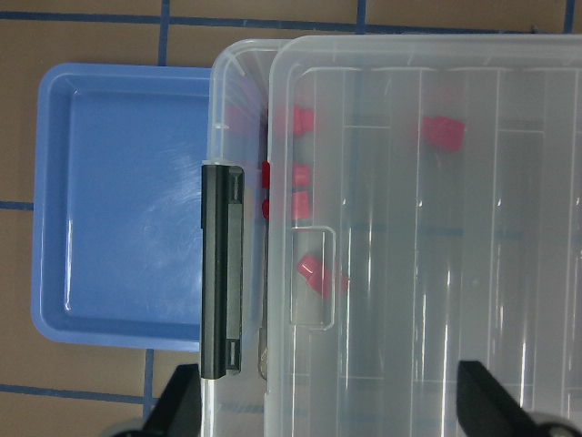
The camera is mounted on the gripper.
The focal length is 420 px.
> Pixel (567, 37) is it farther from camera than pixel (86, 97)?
No
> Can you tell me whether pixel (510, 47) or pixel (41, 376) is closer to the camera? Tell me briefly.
Pixel (510, 47), I think.
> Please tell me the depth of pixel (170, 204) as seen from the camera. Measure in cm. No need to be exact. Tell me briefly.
Around 52 cm.
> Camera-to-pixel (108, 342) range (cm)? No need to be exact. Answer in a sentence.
Pixel (108, 342) sits about 50 cm away.
